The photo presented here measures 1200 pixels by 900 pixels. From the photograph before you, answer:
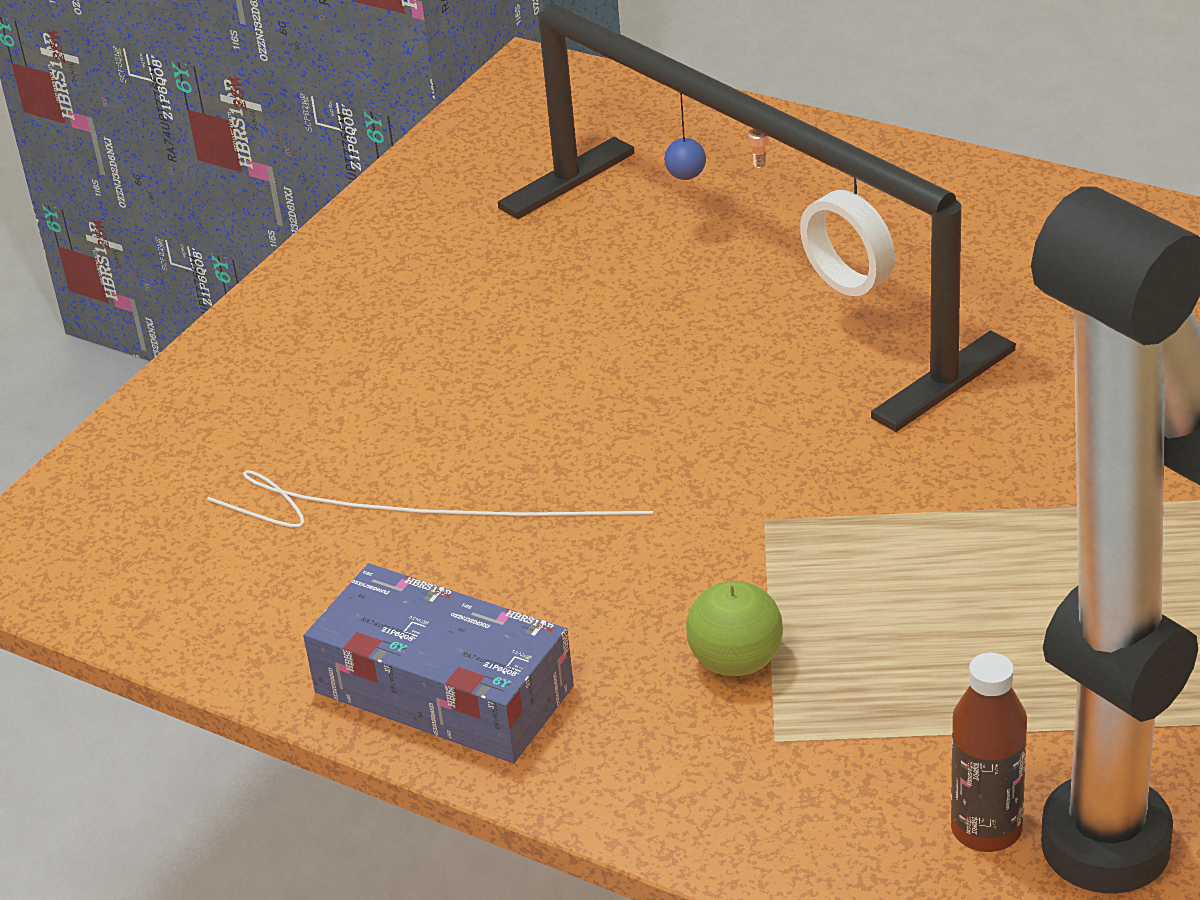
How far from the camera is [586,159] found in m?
2.586

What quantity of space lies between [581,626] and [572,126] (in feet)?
2.163

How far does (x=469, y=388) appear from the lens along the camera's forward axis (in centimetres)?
232.2

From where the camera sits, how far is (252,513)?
2201 mm

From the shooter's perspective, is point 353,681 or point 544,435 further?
point 544,435

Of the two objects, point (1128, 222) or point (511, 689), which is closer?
point (1128, 222)

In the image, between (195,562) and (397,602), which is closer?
(397,602)

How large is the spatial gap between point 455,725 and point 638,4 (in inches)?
110.31

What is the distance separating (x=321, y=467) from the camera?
2248 millimetres

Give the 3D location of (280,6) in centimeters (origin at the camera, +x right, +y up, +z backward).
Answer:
(-40.6, 56.4, -322.9)

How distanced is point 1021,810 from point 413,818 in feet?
4.413

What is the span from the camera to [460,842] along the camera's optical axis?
3.023 meters

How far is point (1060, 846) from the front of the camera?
1.800m

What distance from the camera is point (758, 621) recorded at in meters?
1.961

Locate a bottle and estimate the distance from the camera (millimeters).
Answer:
(988, 758), 1783 millimeters

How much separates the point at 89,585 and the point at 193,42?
1.375 m

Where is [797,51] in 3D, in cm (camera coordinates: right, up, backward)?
(34.2, 69.0, -439.2)

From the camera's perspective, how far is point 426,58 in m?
3.150
